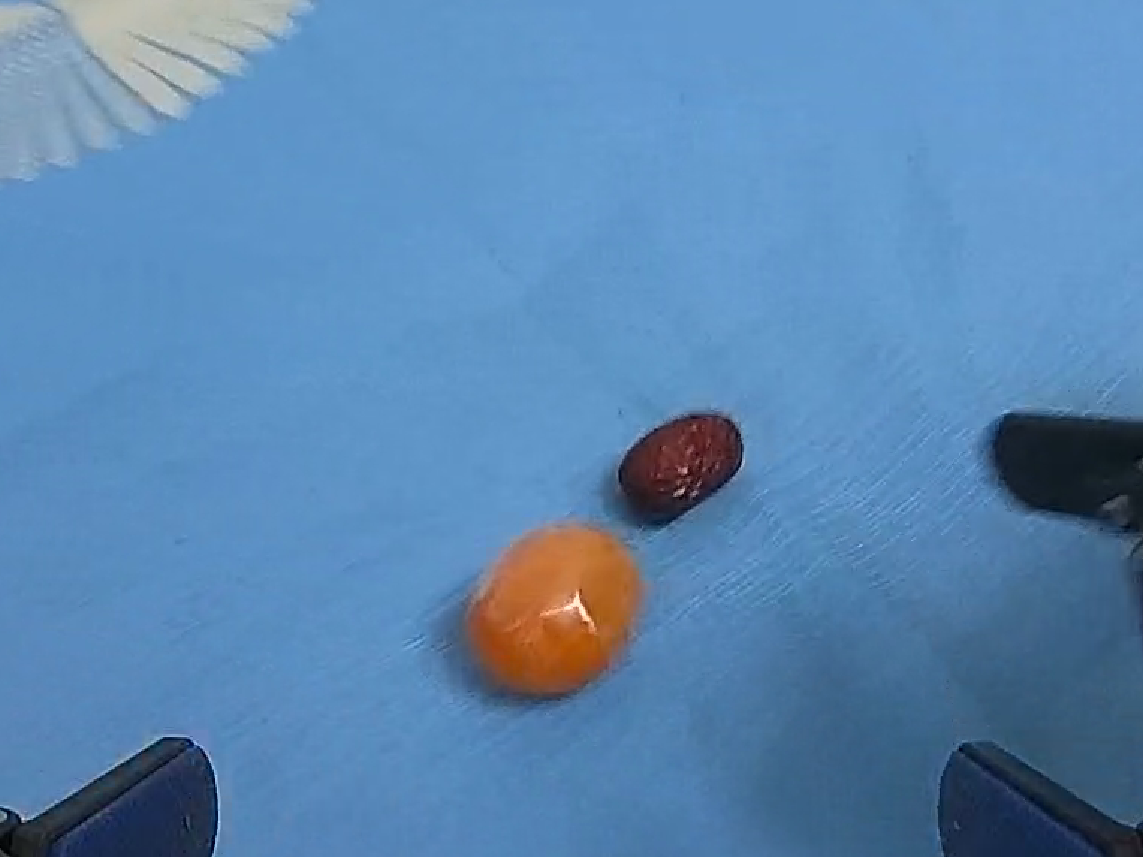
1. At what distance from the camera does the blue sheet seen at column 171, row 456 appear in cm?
28
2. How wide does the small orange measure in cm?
4
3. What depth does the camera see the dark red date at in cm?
26
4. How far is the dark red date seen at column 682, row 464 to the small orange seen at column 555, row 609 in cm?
5
